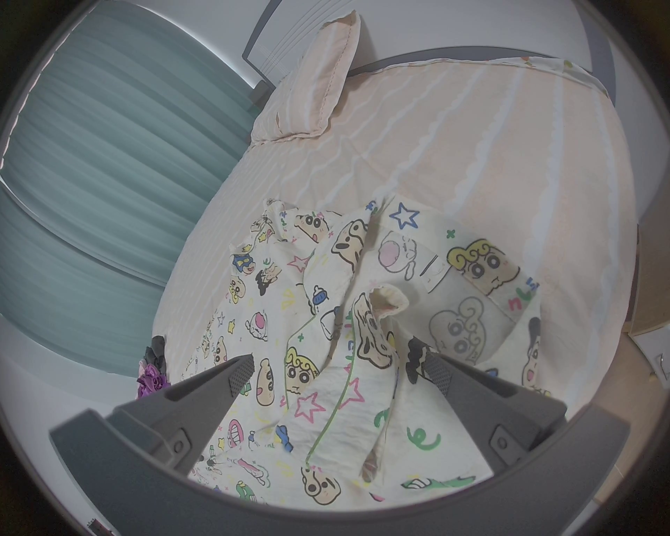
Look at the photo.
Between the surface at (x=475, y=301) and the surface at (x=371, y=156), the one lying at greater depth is the surface at (x=371, y=156).
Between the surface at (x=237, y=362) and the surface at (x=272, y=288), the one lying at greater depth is the surface at (x=272, y=288).
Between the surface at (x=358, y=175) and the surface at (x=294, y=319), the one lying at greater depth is the surface at (x=358, y=175).
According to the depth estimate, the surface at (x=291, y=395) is 14.1 cm from the camera.
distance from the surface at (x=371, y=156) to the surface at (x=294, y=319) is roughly 23.6 cm
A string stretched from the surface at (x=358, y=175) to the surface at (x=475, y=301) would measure 20.1 cm.
